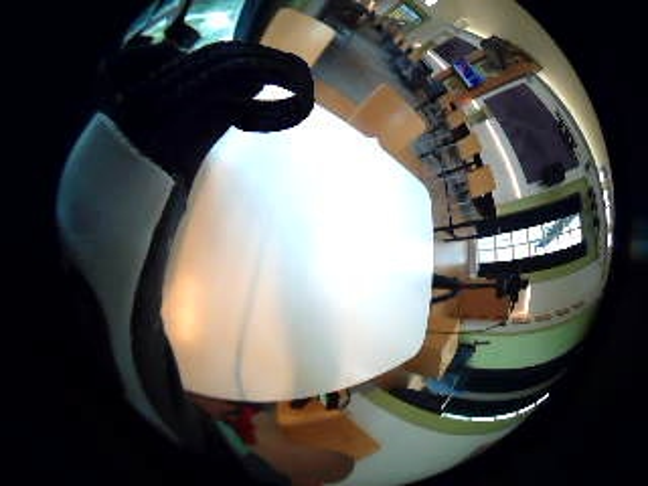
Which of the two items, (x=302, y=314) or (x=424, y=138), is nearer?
(x=302, y=314)

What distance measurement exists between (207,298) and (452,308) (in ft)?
10.94

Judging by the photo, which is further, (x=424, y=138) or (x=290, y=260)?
(x=424, y=138)

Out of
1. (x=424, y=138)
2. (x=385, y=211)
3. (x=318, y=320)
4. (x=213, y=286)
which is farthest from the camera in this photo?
(x=424, y=138)

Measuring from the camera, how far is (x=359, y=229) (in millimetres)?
373

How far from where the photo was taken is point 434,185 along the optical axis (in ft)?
9.03

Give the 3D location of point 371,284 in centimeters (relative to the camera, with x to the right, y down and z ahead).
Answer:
(10.8, 12.9, 36.8)

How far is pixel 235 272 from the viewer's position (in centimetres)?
22.5

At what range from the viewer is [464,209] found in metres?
3.04

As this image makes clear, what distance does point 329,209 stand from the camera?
0.34 metres

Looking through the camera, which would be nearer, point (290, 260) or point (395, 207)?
point (290, 260)

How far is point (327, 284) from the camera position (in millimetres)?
307

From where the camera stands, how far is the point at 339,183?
1.189 feet

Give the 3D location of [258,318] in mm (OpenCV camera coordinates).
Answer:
(-124, 149, 230)

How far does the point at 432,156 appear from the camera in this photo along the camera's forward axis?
2.90 m

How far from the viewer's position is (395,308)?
40.6 centimetres

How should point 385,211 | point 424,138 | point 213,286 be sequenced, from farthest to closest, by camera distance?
point 424,138 → point 385,211 → point 213,286

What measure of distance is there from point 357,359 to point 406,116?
1.06 m

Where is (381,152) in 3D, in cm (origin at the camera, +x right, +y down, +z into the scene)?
(18.5, -28.5, 48.2)

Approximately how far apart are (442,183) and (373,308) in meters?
3.90

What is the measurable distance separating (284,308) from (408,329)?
1.421 ft

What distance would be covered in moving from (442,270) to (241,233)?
325.7 centimetres

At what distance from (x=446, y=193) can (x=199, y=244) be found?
402.7 centimetres
